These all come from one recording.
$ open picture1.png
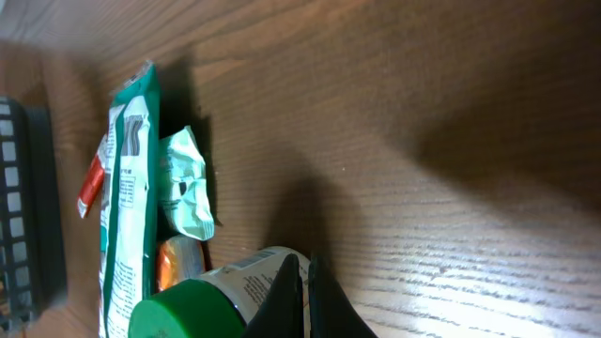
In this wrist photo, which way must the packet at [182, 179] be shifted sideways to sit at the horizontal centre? right
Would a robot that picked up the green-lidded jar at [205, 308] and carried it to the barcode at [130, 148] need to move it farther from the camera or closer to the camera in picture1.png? farther
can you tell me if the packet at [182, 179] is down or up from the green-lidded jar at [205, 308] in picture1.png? up
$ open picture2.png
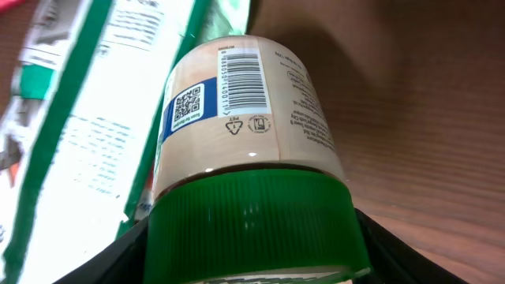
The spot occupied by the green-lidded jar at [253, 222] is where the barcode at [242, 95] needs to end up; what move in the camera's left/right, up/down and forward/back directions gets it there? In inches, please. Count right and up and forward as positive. [+0.1, -1.3, -0.9]
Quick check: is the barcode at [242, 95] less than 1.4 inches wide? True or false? True
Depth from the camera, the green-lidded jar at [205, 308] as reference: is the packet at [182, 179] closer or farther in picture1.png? farther
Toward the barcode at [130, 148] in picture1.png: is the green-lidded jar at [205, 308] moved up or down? up
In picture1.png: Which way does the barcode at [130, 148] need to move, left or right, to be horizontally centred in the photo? right
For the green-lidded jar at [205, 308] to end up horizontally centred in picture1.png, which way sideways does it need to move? right
